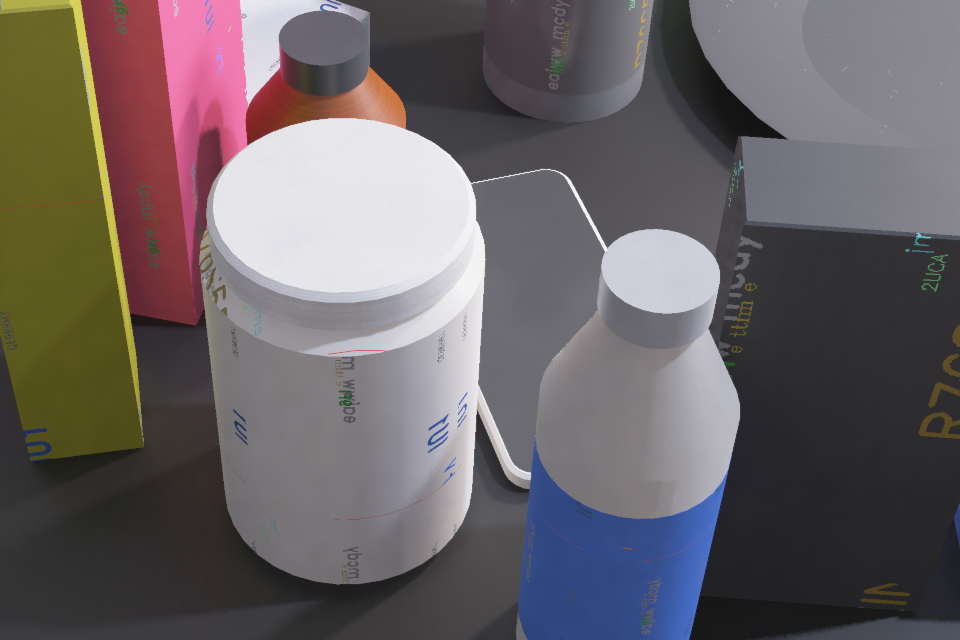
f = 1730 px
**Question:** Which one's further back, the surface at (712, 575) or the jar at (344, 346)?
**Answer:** the surface at (712, 575)

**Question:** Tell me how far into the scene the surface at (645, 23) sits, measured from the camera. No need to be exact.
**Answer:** 717 millimeters

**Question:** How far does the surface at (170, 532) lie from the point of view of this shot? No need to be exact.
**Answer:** 578 millimeters

